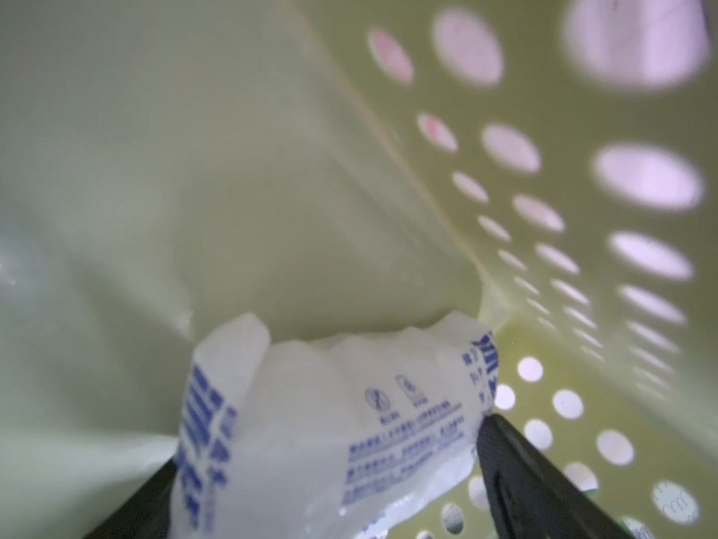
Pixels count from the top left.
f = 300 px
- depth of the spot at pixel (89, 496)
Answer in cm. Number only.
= 8.8
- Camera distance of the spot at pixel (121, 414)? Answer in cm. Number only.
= 8.0
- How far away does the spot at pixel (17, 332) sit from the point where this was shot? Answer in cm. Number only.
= 6.1
